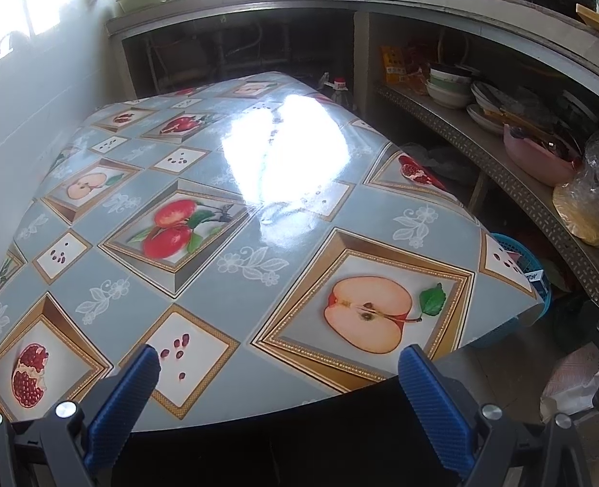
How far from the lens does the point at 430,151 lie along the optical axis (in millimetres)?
1161

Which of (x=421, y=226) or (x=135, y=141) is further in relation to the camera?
(x=135, y=141)

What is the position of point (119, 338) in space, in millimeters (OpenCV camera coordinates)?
(-135, 70, 186)

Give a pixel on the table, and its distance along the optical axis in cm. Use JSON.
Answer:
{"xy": [226, 194], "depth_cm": 30.8}

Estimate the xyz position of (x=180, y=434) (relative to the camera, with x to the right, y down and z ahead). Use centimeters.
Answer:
(-7.4, 12.0, 14.9)

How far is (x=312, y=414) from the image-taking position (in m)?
0.168

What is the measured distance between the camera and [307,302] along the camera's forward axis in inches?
8.37

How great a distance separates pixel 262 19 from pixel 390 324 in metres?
1.485

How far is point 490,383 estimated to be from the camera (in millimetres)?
572

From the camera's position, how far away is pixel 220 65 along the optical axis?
4.216 feet

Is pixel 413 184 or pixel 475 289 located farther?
pixel 413 184

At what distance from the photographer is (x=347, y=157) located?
1.153ft

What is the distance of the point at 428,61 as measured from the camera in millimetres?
972

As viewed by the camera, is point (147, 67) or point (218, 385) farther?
point (147, 67)

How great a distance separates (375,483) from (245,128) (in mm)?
465

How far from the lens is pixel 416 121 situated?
120.5 cm

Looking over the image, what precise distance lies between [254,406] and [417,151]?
4.284ft

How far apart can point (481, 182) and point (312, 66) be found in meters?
1.117
